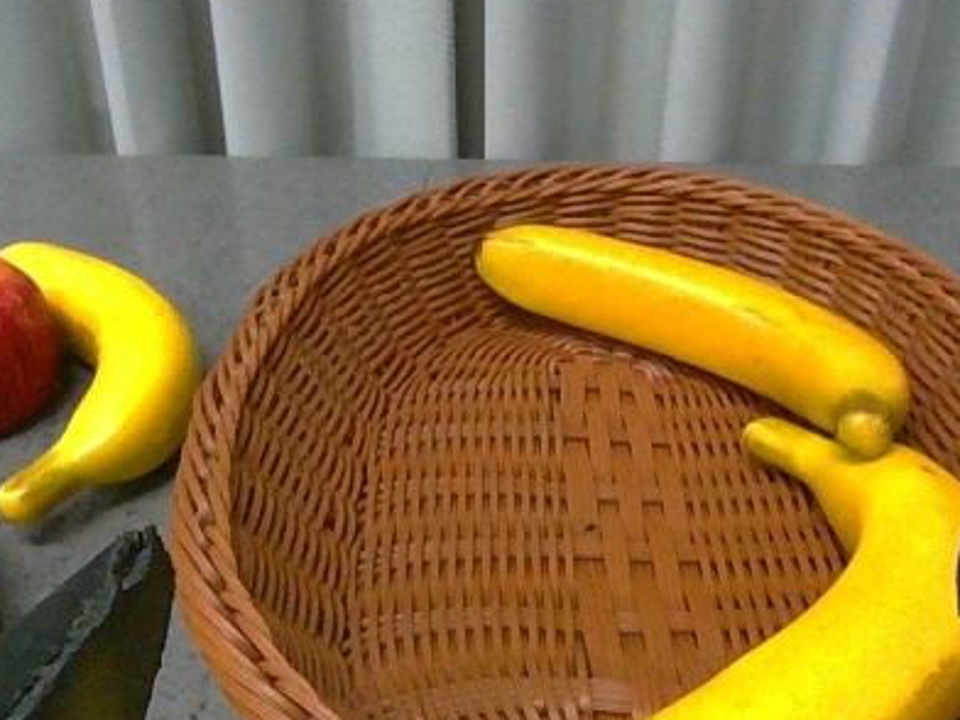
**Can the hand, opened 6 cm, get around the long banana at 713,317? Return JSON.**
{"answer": true}

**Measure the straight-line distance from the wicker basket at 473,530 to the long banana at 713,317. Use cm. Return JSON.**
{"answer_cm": 12.3}

